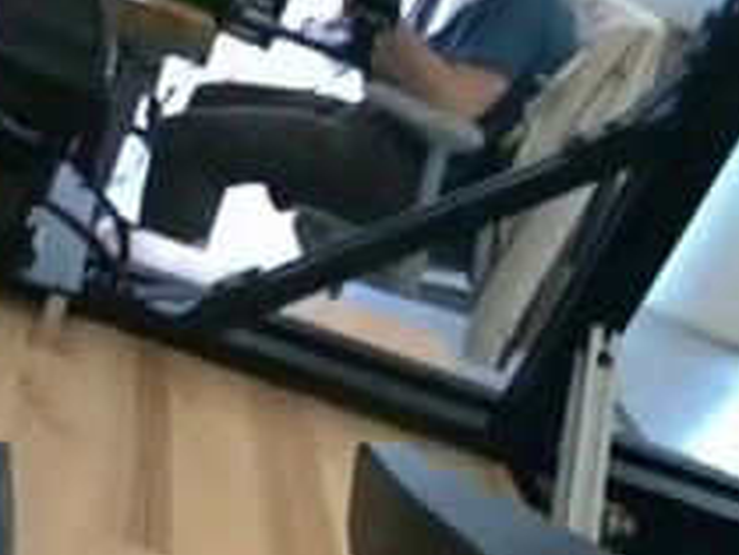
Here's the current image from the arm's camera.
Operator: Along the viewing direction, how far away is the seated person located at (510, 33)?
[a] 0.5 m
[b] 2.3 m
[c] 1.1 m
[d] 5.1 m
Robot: [b]
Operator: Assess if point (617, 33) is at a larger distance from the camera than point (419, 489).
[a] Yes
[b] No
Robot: [a]
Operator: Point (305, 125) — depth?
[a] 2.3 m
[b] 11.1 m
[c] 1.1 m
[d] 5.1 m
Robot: [a]
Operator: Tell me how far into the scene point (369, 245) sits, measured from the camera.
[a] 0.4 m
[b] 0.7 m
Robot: [b]
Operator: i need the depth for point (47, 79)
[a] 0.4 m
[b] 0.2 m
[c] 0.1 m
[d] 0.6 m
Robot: [d]
